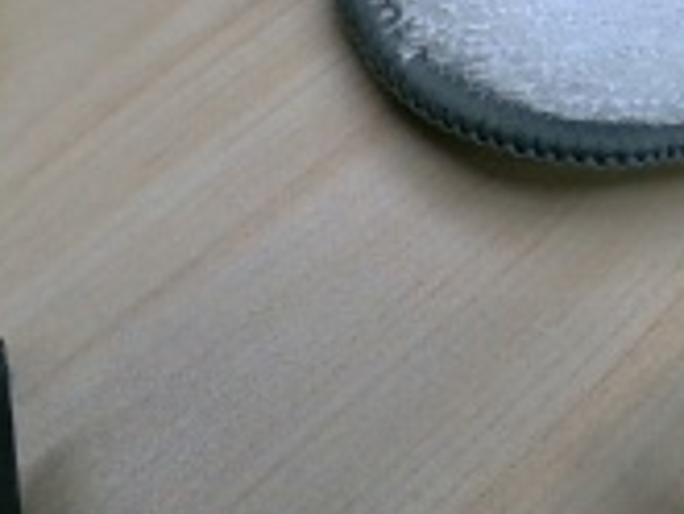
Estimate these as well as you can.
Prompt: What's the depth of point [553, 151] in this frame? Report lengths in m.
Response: Somewhere near 0.129 m.

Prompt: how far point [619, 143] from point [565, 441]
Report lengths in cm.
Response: Best guess: 4.4 cm.

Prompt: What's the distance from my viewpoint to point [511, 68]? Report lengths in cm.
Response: It's 13.7 cm away.

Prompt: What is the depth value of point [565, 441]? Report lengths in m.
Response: Around 0.110 m.

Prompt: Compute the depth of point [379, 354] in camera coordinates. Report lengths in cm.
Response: It's about 11.5 cm away.

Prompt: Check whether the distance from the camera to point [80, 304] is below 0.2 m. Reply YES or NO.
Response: YES

